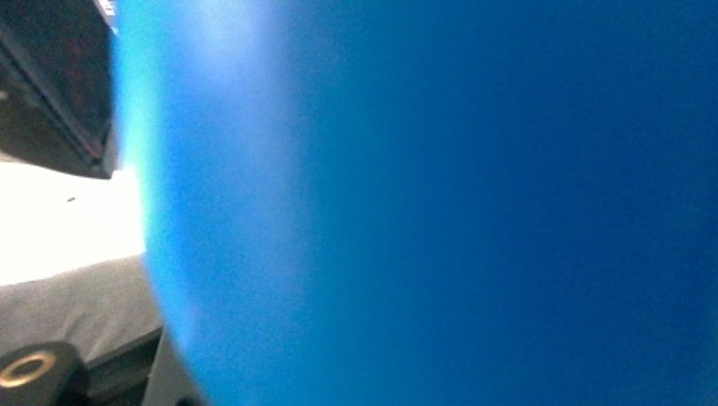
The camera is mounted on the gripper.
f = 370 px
Say the depth of the spot at pixel 88,283. Give it in m.
0.336 m
What's the distance to the spot at pixel 38,264 from the camera position, in m?
0.819 m
Would the spot at pixel 24,339 be more than 0.19 m from the camera in this shot?
yes
Please determine whether the spot at pixel 104,308 is closer to the camera than the spot at pixel 99,202.
yes
What is the true 3D distance from the spot at pixel 104,308 to the spot at pixel 99,202, in m?
0.771 m
What's the spatial distance between the spot at pixel 24,339 and the spot at pixel 38,264, in m?
0.691 m
